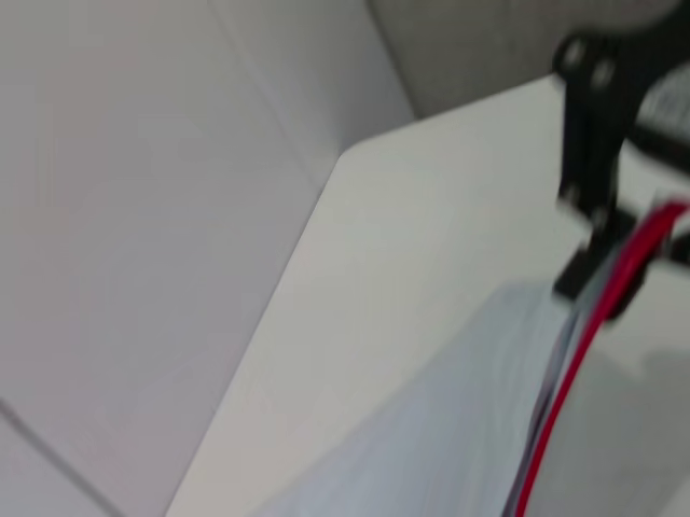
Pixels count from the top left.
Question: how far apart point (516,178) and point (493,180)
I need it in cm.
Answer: 2.0 cm

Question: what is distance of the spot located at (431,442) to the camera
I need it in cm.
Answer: 34.5 cm from the camera.

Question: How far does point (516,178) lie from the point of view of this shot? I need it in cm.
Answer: 49.2 cm from the camera.

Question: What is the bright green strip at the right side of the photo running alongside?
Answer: The bright strip is red, not green, and it runs alongside a grey strip.

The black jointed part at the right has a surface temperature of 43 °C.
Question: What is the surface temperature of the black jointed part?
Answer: Its surface temperature is 43 °C.

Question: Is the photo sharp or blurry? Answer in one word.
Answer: Blurry

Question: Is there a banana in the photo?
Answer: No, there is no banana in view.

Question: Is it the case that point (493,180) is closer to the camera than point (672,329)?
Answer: No

